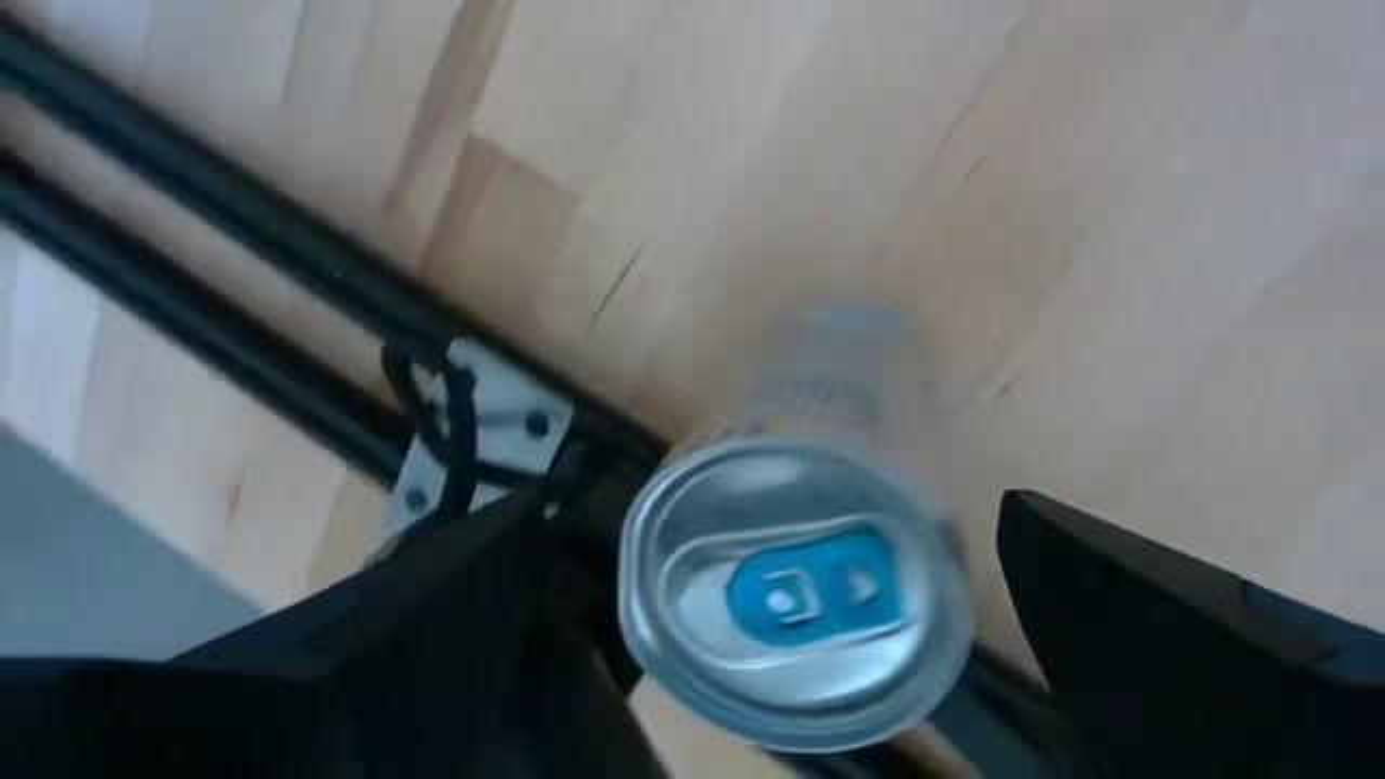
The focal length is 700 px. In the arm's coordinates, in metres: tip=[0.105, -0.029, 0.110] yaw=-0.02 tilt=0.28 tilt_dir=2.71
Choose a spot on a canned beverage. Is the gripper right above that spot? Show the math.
Canned beverage: pixel (795, 602)
Where the gripper would land: (763, 518)
Gap right in the image ≈ 0.006 m
Gap up in the image ≈ -0.009 m
Image right, in the arm's axes = (cos(yaw), sin(yaw)) = (cos(-0.02), sin(-0.02)) = (1.000, -0.020)
Image up, in the arm's axes = (-sin(yaw), cos(yaw)) = (0.020, 1.000)
Move = gap right × image right + gap up × image up = 0.006 × (1.000, -0.020) + (-0.009) × (0.020, 1.000) = (0.006, -0.009) m
New position = tip + move = (0.105, -0.029) + (0.006, -0.009) = (0.111, -0.038) m
Distance to move = √(0.006² + (-0.009)²) = 0.011 m
Lined up (within 0.02 m)? 0.011 < 0.02, so yes
